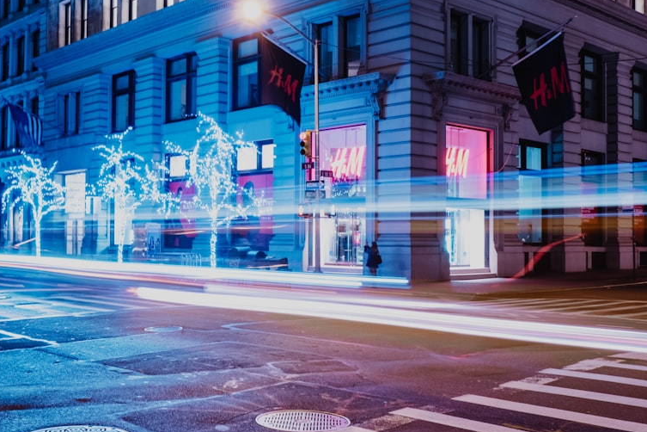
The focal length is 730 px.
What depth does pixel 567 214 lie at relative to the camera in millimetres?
36763

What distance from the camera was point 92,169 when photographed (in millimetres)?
45232

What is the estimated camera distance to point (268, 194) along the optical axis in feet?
114

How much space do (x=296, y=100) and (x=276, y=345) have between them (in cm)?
1800

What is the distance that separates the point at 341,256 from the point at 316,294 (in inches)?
379

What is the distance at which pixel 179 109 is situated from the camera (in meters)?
40.7

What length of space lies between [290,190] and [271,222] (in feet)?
7.05

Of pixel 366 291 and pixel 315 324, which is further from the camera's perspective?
pixel 366 291

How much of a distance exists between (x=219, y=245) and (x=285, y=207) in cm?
524

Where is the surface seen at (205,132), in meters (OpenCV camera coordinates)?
(-6.10, -4.30, 37.44)

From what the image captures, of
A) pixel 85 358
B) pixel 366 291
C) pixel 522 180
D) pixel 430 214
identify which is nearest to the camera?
pixel 85 358

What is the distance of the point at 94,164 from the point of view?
44991mm

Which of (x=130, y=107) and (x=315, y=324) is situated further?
(x=130, y=107)

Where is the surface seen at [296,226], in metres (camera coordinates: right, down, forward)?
(-1.20, 0.48, 32.67)

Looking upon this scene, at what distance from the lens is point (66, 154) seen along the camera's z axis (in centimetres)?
4813

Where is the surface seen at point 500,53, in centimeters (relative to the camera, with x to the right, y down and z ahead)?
(794, -728, 3299)

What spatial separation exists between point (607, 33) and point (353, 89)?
669 inches

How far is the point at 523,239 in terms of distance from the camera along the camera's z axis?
34.6 metres

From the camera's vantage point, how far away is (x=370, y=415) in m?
8.14

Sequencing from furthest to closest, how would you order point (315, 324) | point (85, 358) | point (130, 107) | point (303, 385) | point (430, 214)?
1. point (130, 107)
2. point (430, 214)
3. point (315, 324)
4. point (85, 358)
5. point (303, 385)

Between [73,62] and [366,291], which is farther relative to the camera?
[73,62]

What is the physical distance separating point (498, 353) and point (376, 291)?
11.9 m

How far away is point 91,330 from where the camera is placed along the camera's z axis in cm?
1456
